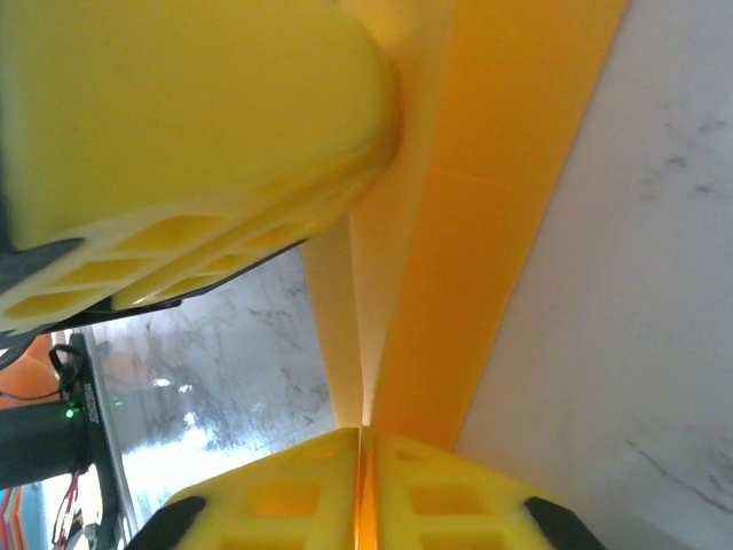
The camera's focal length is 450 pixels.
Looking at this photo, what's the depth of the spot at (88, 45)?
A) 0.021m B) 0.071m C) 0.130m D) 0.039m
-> D
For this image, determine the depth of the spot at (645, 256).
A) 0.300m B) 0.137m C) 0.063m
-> C
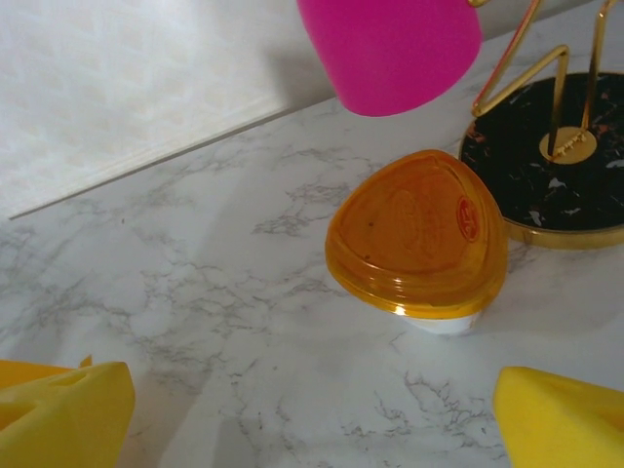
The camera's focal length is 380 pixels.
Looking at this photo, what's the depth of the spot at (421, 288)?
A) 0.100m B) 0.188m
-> B
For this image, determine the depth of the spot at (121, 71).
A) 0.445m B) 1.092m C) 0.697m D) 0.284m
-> A
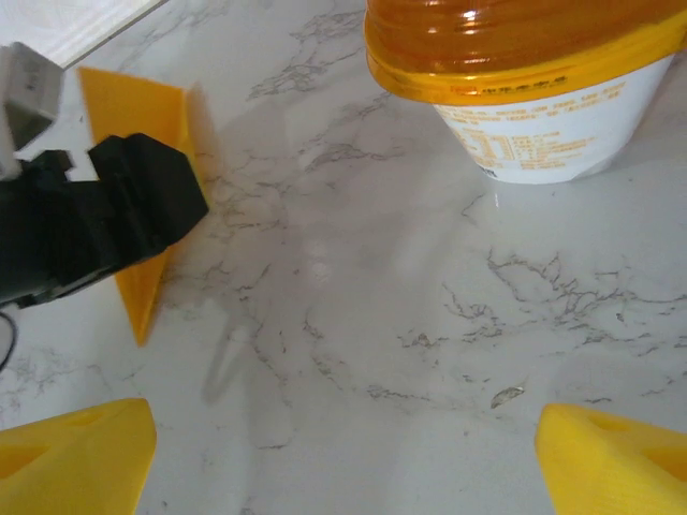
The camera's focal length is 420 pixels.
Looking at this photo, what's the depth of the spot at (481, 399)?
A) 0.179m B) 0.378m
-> A
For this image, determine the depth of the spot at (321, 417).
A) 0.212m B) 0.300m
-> A
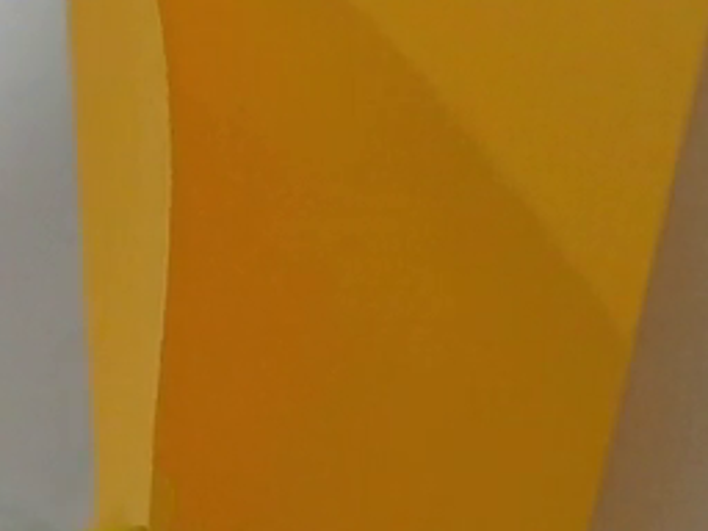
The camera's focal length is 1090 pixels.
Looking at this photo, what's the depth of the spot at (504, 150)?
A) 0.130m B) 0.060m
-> A
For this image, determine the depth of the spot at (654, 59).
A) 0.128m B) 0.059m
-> A
